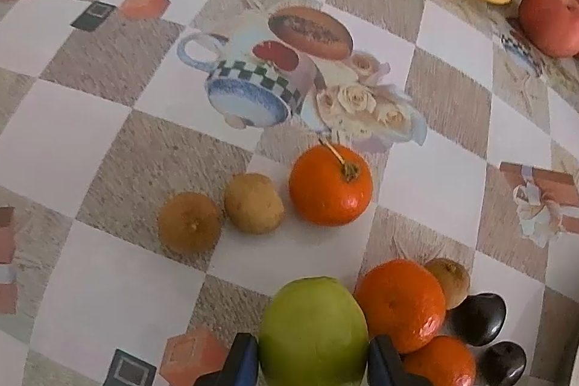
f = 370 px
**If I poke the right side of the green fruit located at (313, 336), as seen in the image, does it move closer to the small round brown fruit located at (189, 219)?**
yes

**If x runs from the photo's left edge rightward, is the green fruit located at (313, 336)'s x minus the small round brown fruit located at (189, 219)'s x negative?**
no

